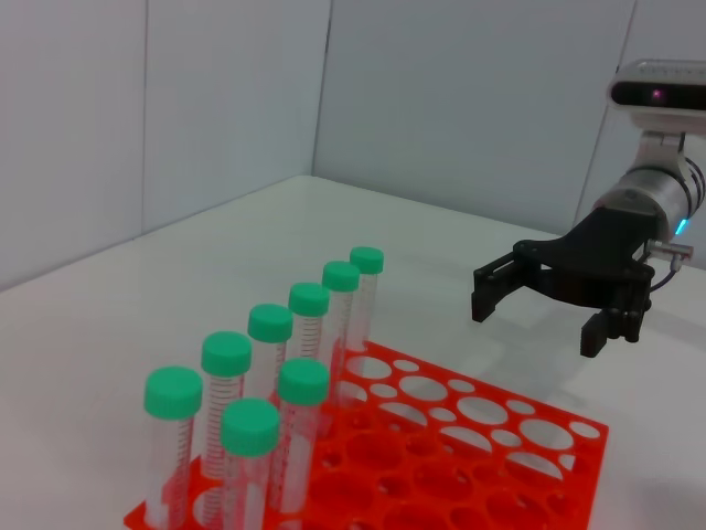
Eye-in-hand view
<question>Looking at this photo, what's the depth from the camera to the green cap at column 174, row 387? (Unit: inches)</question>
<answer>Roughly 9.8 inches from the viewpoint.</answer>
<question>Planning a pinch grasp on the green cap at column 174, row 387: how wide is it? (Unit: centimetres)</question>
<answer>2.0 centimetres wide.</answer>
